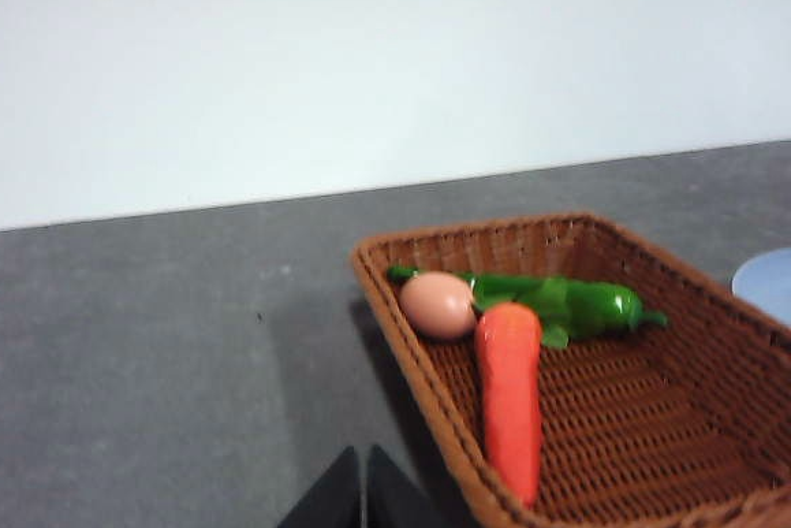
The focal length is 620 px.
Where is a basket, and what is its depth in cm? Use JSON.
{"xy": [664, 483], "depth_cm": 30.0}
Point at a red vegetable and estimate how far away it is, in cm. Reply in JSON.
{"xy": [510, 330], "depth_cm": 35.5}
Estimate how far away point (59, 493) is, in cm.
33.4
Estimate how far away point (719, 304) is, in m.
0.35
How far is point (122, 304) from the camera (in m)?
0.53
